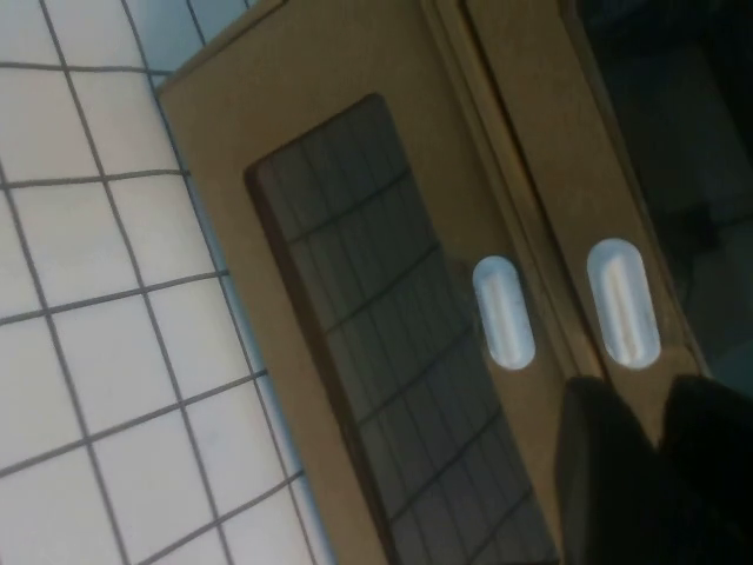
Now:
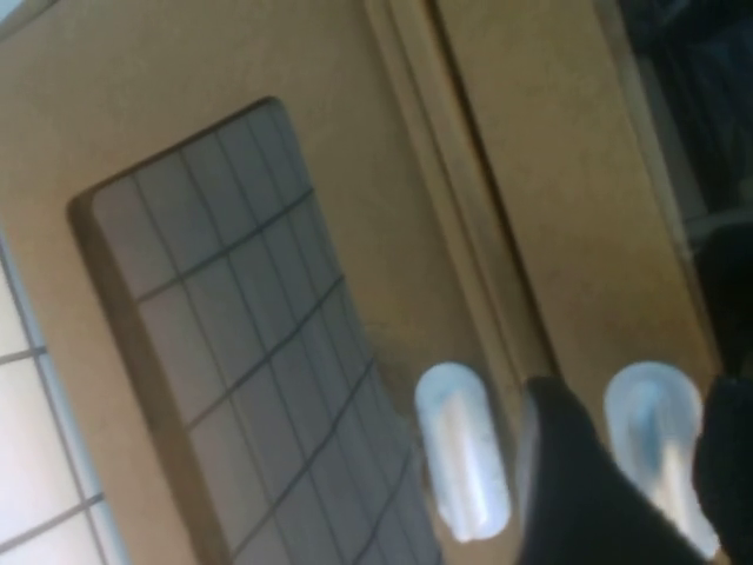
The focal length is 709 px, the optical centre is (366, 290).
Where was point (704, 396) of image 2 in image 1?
[645, 258]
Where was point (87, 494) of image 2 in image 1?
[255, 369]
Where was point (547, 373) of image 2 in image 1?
[553, 255]
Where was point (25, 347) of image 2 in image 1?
[213, 270]
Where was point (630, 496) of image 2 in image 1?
on the gripper
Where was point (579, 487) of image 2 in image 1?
on the gripper
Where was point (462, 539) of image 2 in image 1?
[504, 367]
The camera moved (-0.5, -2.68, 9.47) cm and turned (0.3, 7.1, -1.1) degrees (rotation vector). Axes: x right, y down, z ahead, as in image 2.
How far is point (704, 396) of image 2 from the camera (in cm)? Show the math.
Match in image 1: (645, 258)
Lens distortion: small
Without the rotation = (645, 258) rotated by (-0.3, -7.1, 1.1) degrees = (548, 267)
Shift in x = 548 - 704 = -156 px
Pixels from centre = 548 - 366 = 182 px
Depth = (focal length * move right - pixels from centre * move ahead) / shift = (709 * (-0.5) - 182 * 9.47) / (-156) = (-354.5 - 1723.54) / (-156) = -2078.04 / (-156) = 13.3 cm
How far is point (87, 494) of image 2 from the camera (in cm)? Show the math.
Match in image 1: (255, 369)
Lens distortion: small
Without the rotation = (255, 369) rotated by (-0.3, -7.1, 1.1) degrees = (161, 372)
Shift in y = 372 - 494 = -122 px
Pixels from centre = 372 - 290 = 82 px
Depth = (focal length * move down - pixels from centre * move ahead) / shift = (709 * (-2.68) - 82 * 9.47) / (-122) = (-1900.12 - 776.54) / (-122) = -2676.66 / (-122) = 21.9 cm
